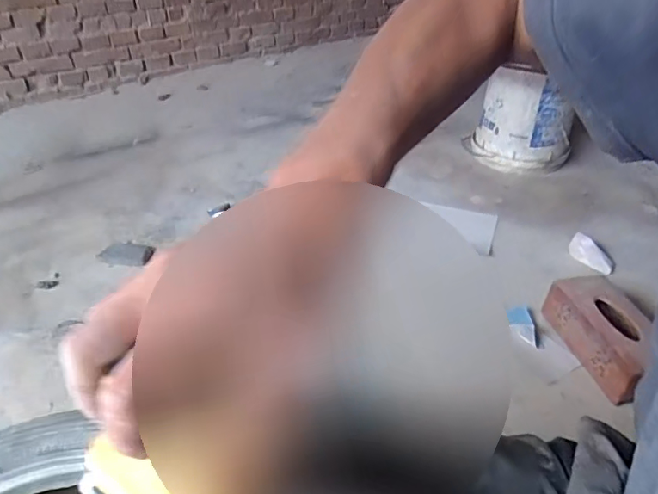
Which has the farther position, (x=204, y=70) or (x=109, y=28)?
(x=204, y=70)

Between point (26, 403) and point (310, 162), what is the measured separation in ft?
3.087

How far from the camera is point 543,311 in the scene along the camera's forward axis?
3.672 feet

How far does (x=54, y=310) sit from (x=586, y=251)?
4.315 ft

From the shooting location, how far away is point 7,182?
1603 millimetres

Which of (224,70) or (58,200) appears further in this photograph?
(224,70)

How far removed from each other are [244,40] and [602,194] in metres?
1.968

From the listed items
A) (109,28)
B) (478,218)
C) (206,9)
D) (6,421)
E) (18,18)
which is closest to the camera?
(6,421)

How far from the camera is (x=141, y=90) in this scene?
7.897 ft

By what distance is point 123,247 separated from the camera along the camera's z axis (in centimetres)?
136.2

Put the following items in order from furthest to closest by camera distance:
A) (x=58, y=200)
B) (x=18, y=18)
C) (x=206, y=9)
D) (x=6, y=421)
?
(x=206, y=9), (x=18, y=18), (x=58, y=200), (x=6, y=421)

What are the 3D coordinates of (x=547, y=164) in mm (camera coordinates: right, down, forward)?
(715, -269, 1663)

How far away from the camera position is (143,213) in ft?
5.077

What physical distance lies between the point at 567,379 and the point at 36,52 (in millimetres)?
2350

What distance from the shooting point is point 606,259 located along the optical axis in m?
1.289

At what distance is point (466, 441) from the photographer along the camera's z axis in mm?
951

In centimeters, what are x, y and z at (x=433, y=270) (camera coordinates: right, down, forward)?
(26.6, 6.0, 128.5)

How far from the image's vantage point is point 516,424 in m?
0.944

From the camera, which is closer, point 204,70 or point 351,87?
point 351,87

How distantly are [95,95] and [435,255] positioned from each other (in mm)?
1854

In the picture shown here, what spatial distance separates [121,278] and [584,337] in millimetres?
1071

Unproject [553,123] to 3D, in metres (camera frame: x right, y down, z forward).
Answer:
(0.703, -0.386, 1.591)

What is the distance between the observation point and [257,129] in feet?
6.895
